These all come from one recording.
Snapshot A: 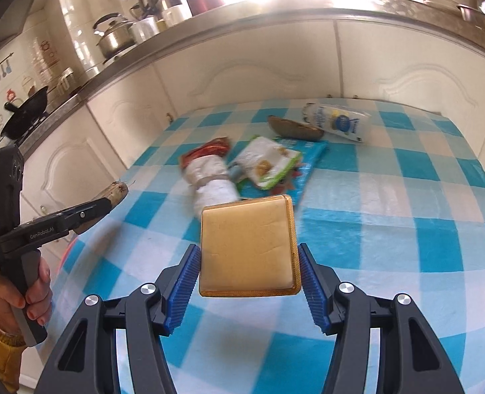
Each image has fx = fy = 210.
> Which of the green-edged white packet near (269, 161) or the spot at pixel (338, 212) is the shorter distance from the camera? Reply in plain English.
The closer one is the spot at pixel (338, 212).
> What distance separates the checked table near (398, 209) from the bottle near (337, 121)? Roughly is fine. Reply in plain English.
5 inches or so.
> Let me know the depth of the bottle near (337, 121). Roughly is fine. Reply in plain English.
About 9 inches.
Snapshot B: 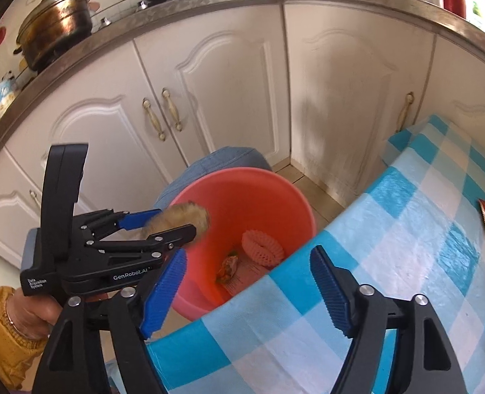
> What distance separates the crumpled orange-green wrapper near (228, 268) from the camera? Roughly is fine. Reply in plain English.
Maybe 17 inches.
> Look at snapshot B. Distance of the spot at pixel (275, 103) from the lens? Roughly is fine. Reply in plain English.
It's roughly 25 inches from the lens.
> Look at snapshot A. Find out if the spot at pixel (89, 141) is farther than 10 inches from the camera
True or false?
true
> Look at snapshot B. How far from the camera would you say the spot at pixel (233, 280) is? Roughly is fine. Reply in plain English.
About 16 inches.
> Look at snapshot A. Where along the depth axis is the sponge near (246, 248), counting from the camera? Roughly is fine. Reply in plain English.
4 inches.
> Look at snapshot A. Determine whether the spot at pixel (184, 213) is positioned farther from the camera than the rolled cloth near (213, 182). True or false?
true
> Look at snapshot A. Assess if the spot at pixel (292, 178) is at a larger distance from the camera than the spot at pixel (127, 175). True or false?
false
